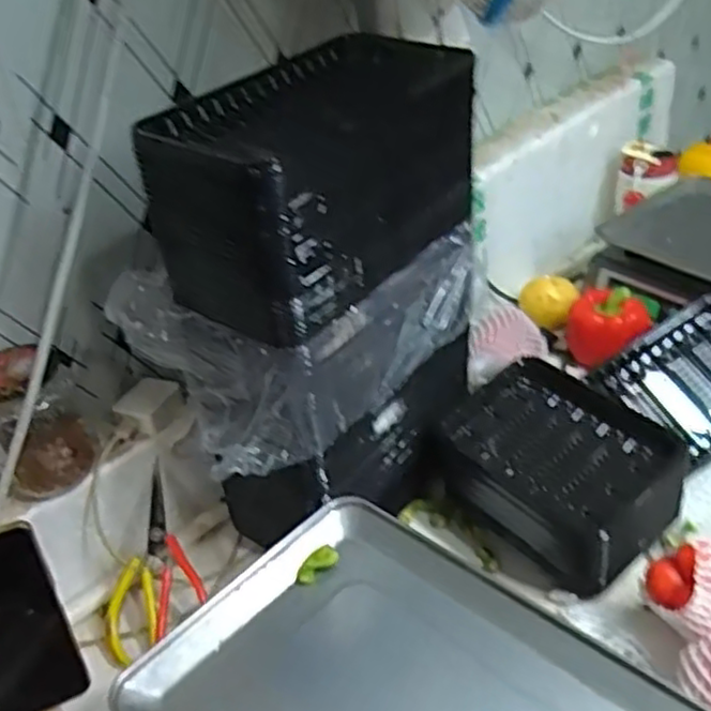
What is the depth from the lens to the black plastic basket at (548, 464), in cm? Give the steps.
Edge pixels: (476, 390), (655, 541)
Physical size parallel to the image plane: about 21.9 cm
Size in the image = sqrt((655 - 476)^2 + (541 - 390)^2) = 234 px
Focal length: about 750 px
Depth = focal length * physical size / size in the image = 750 * 21.9 / 234 = 70.2 cm
